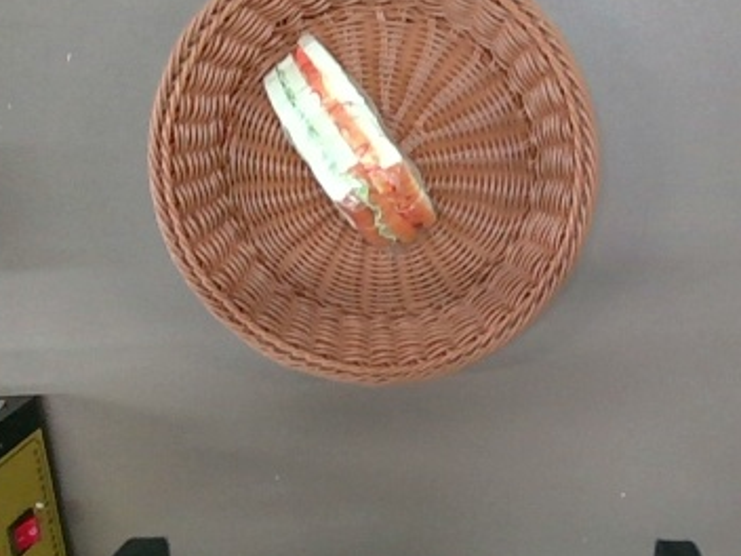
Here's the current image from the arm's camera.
Left or right of the claw is the basket at column 245, row 283? Left, that's it.
